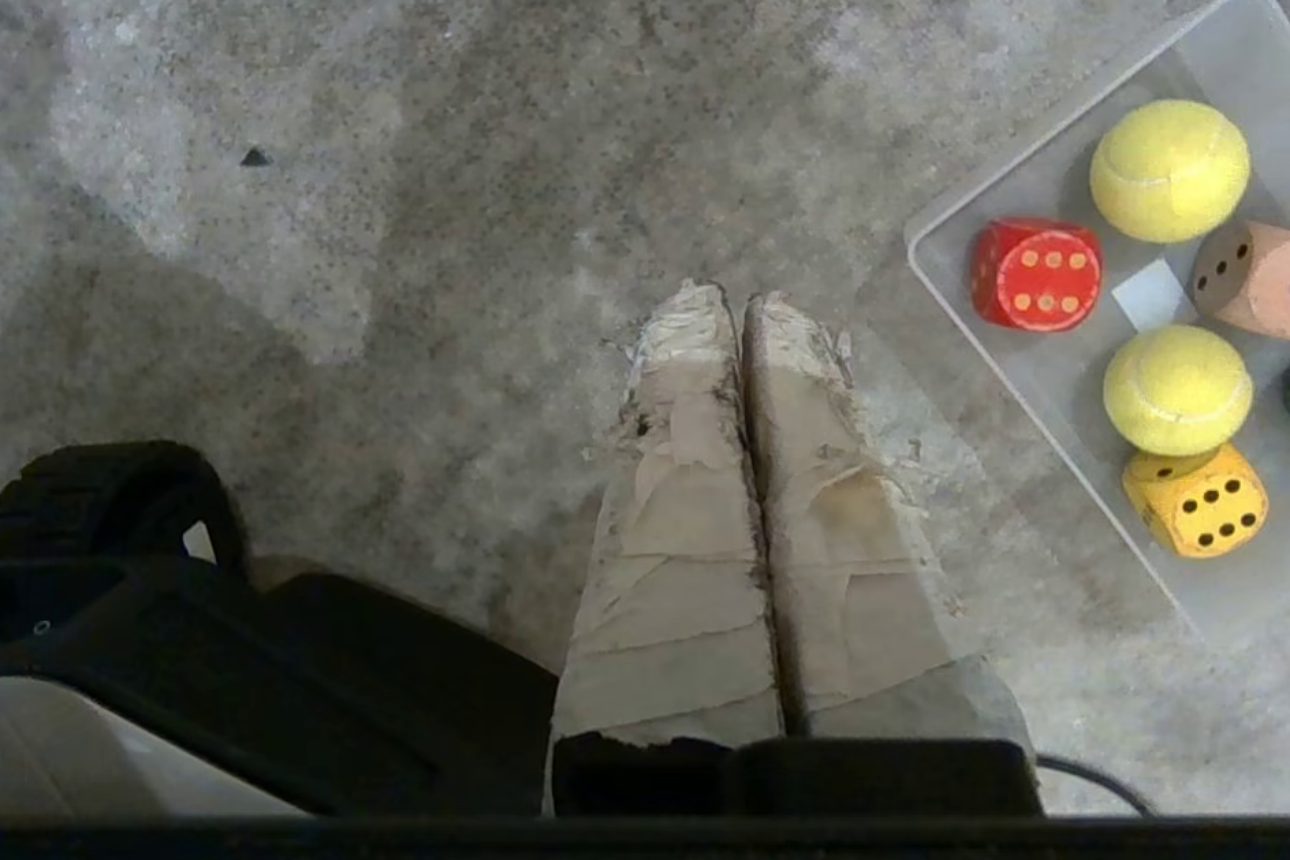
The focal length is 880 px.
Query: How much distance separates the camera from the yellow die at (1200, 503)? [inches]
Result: I'd estimate 16.7 inches.
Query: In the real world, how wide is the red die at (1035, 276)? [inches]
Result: Around 2.3 inches, I'd say.
